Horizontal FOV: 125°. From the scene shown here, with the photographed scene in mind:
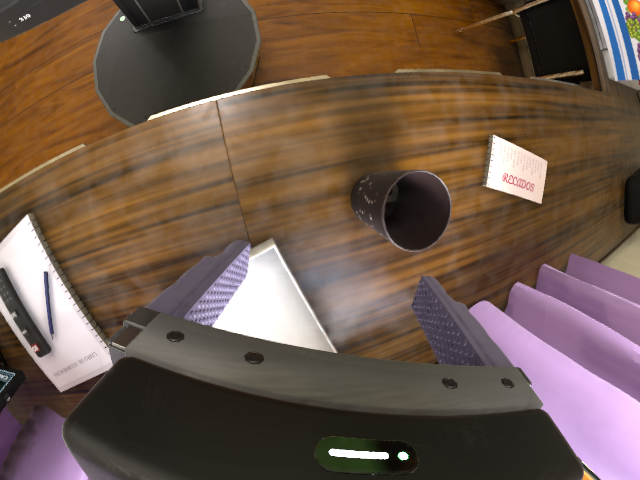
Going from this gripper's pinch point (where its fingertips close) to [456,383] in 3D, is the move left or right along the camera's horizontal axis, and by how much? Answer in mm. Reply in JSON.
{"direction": "right", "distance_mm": 27}

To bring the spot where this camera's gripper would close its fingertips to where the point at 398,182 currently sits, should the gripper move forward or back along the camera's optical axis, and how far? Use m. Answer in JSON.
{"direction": "forward", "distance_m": 0.237}

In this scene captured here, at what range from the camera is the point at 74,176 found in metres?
0.33

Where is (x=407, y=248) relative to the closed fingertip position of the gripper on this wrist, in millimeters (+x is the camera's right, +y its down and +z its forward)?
(93, -13, 148)

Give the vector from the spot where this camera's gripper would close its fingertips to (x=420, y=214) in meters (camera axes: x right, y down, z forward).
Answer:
(0.130, -0.059, 0.204)

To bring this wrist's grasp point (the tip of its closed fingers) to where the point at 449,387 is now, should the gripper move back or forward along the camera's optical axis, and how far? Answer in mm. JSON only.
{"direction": "back", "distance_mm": 121}

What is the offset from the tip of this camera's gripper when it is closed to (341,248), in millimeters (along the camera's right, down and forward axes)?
(24, -10, 267)

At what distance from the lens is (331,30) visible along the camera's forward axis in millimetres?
1026

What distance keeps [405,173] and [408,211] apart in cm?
12.1

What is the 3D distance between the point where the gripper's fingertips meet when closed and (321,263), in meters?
0.27

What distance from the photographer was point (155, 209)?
0.37m

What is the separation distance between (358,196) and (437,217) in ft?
0.36

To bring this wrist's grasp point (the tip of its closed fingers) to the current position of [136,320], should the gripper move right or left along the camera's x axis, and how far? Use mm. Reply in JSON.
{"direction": "left", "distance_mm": 67}

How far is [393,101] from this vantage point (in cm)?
41.1

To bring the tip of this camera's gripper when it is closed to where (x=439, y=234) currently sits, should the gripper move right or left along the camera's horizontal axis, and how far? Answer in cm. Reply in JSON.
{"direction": "right", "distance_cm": 13.8}

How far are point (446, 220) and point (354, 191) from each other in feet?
0.46

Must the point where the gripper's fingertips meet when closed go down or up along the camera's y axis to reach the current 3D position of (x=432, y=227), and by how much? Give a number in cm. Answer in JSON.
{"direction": "up", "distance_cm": 3.9}

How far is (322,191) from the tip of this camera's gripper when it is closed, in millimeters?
256

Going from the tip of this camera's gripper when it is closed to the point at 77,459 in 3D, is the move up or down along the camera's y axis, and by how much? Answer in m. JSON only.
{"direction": "down", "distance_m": 0.016}

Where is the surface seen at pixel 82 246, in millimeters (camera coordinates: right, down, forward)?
(-371, 10, 352)
